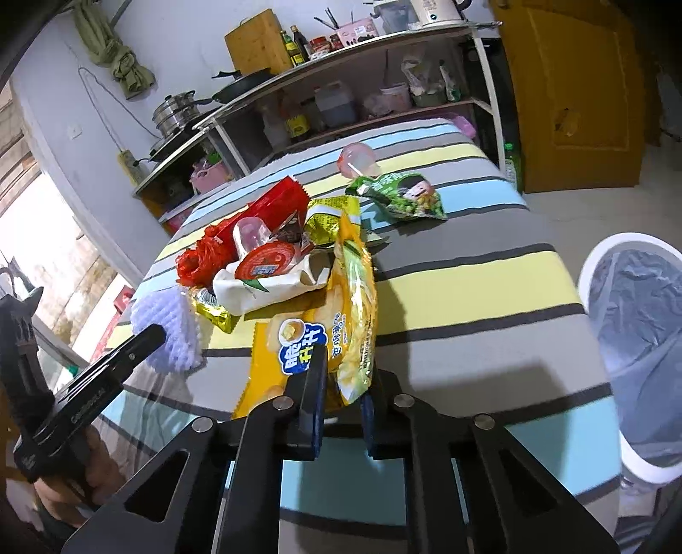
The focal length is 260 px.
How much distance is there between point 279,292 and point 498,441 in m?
0.143

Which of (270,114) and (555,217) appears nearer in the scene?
(555,217)

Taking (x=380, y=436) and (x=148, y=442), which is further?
(x=148, y=442)

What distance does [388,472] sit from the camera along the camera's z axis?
0.096 m

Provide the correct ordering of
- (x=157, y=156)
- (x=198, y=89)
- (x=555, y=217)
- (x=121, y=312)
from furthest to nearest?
(x=121, y=312), (x=198, y=89), (x=157, y=156), (x=555, y=217)

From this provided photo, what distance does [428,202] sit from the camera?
181 mm

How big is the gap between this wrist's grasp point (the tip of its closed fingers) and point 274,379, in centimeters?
4.8

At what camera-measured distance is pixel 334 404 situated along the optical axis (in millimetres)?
107

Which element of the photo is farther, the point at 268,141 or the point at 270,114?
the point at 268,141

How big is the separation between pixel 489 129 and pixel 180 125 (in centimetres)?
142.0

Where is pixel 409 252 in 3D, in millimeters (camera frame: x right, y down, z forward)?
(50, -25, 183)

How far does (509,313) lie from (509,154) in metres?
0.984

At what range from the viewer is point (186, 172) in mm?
1137

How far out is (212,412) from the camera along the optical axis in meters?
0.154

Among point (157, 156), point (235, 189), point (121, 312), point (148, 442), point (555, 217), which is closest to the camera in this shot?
point (148, 442)

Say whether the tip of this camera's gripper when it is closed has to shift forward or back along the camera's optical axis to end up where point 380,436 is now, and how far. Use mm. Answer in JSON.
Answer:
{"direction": "back", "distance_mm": 63}

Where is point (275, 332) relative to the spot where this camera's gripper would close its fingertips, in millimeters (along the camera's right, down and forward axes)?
(-44, -5, 45)

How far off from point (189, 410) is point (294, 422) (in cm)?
14.5

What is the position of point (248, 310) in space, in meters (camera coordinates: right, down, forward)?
(-0.067, 0.018, 0.185)

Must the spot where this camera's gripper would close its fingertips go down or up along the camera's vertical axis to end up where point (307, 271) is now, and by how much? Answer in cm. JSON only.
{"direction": "up", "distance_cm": 4.6}

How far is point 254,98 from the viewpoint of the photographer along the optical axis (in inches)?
31.29

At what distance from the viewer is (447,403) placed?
0.108m

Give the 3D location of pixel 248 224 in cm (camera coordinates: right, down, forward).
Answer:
(-6.9, -4.7, 18.8)

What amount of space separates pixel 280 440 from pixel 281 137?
1310mm

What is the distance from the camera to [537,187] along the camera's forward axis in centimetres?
81.8

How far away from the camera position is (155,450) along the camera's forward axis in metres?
0.142

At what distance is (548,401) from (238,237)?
0.731 feet
